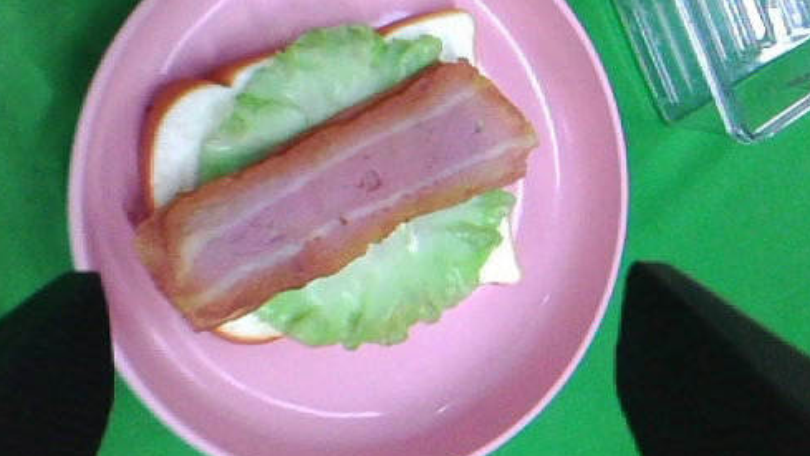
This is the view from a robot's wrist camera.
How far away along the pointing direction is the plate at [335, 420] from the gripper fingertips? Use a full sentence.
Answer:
Along where the gripper points, the separation between its tips and the plate at [335, 420] is 5.6in.
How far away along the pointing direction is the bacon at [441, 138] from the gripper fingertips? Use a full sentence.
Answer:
Along where the gripper points, the separation between its tips and the bacon at [441, 138] is 6.7in.
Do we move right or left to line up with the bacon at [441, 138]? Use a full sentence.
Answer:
From the hand's current position, the bacon at [441, 138] is to the right.
